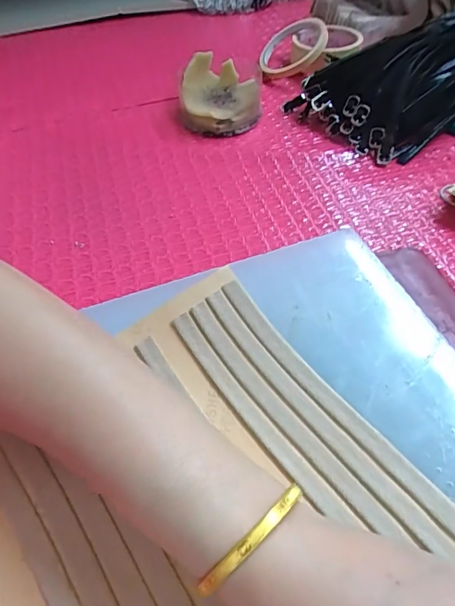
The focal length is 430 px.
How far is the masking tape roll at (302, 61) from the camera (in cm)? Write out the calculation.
Endpoints: (258, 65), (328, 34)
Actual size ≈ 9.7 cm
Apparent size = √((328 - 258)² + (65 - 34)²) = 77 px
Depth = focal length · actual size / apparent size = 430 · 9.7 / 77 = 54.2 cm
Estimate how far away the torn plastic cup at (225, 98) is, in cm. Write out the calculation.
Endpoints: (211, 51), (211, 135)
Actual size ≈ 9.6 cm
Apparent size = 135 - 51 = 84 px
Depth = focal length · actual size / apparent size = 430 · 9.6 / 84 = 49.1 cm
